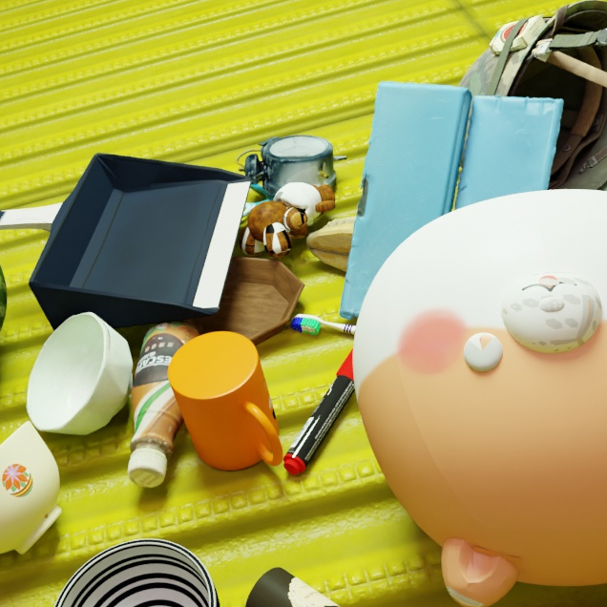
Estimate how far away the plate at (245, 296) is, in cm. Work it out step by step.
Opposite edges: (190, 323), (303, 282)
Physical size ≈ 12.3 cm
Size in the image = √((303 − 190)² + (323 − 282)²) = 120 px
Focal length ≈ 880 px
Depth = focal length × physical size ÷ size in the image = 880 × 12.3 ÷ 120 = 90.2 cm
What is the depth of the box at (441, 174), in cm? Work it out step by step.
Opposite edges: (391, 81), (351, 319)
Physical size ≈ 22.6 cm
Size in the image = √((391 − 351)² + (319 − 81)²) = 241 px
Depth = focal length × physical size ÷ size in the image = 880 × 22.6 ÷ 241 = 82.5 cm
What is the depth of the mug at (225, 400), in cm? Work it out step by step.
Opposite edges: (204, 333), (242, 469)
Physical size ≈ 12.0 cm
Size in the image = √((242 − 204)² + (469 − 333)²) = 141 px
Depth = focal length × physical size ÷ size in the image = 880 × 12.0 ÷ 141 = 74.9 cm
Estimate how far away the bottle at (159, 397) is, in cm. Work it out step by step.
Opposite edges: (171, 322), (140, 487)
Physical size ≈ 15.3 cm
Size in the image = √((171 − 140)² + (487 − 322)²) = 168 px
Depth = focal length × physical size ÷ size in the image = 880 × 15.3 ÷ 168 = 80.1 cm
